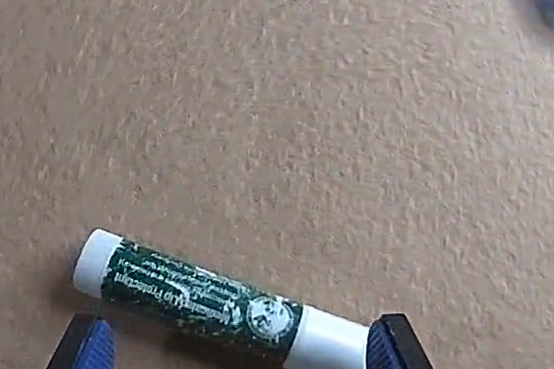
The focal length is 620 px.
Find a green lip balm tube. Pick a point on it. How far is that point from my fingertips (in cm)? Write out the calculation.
Where the fingertips would meet: pixel (241, 339), depth ≈ 12.9 cm
Green lip balm tube: pixel (325, 347), depth ≈ 13.2 cm
Forward = object depth - fingertip depth = 13.2 - 12.9 = 0.3 cm
Right of the fingertips ≈ 1.9 cm
Down from the fingertips ≈ 0.3 cm
Distance = √(forward² + right² + down²) = √(0.3² + 1.9² + 0.3²) = 1.9 cm
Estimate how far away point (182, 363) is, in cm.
14.4
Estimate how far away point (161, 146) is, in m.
0.159
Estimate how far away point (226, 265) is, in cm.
15.1
